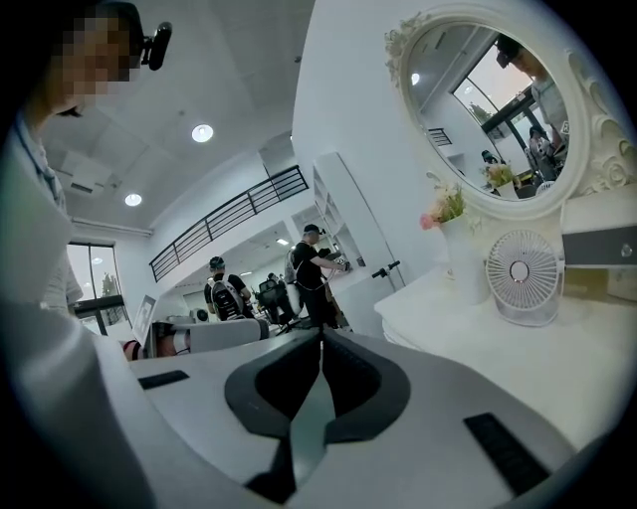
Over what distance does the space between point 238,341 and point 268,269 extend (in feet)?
15.884

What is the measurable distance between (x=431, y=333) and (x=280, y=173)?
4.402 metres

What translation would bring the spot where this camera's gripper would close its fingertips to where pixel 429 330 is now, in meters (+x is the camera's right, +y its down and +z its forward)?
(0.290, 0.144, 0.212)

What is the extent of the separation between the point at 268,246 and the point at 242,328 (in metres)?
4.490

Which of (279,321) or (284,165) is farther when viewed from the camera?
(284,165)

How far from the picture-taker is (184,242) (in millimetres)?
3746

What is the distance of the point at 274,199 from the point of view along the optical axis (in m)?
3.715

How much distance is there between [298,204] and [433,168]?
3.375 meters

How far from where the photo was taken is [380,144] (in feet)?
2.175

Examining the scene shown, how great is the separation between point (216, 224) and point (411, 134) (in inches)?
183.44

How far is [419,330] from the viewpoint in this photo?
1.121 feet

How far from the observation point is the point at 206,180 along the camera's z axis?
3.799 m

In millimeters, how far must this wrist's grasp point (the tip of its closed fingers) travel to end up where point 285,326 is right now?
3251

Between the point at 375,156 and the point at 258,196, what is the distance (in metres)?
3.727

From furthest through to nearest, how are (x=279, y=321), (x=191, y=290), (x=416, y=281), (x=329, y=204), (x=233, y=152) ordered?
(x=191, y=290), (x=233, y=152), (x=279, y=321), (x=329, y=204), (x=416, y=281)

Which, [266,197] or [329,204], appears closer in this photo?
[329,204]

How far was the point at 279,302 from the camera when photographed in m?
2.625

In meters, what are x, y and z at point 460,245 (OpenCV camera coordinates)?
(0.342, -0.025, 0.291)

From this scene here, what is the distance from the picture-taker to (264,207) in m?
3.704

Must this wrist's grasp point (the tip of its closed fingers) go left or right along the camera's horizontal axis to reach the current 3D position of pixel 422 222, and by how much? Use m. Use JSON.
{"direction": "right", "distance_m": 0.256}

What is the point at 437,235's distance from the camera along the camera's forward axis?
1.984 feet

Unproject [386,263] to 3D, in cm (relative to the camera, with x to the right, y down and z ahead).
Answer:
(56.5, 7.5, 123.0)

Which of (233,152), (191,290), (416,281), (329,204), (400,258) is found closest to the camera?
(416,281)

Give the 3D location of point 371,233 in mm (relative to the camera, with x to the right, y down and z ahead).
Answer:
(432, -188, 1232)

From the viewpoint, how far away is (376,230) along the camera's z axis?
4.037 ft

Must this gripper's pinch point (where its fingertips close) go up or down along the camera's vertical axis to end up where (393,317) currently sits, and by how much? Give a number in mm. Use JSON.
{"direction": "down", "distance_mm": 166}

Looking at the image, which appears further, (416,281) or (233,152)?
(233,152)
